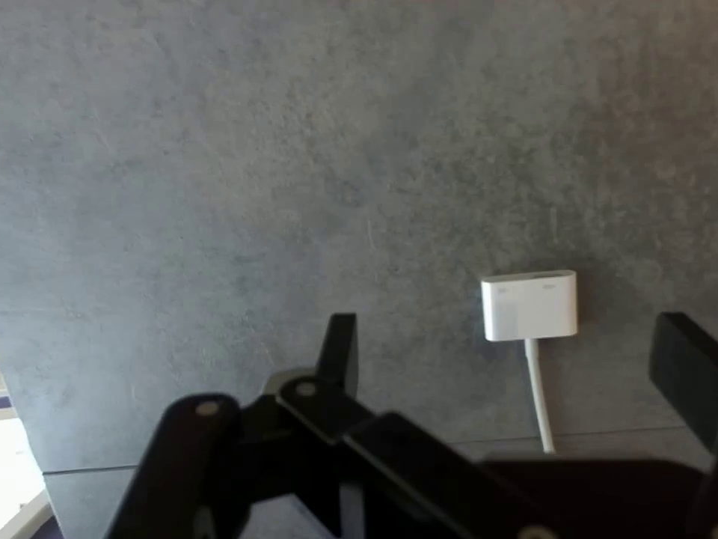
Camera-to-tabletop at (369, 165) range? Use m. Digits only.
0.222
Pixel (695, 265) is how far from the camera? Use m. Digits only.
0.213
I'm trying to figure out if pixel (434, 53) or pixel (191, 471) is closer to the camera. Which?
pixel (191, 471)
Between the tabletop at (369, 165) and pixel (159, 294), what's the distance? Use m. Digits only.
0.112
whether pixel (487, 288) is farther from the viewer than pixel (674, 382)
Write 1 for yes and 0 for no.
1
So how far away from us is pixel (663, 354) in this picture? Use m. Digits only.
0.149
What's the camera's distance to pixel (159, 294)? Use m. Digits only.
0.254
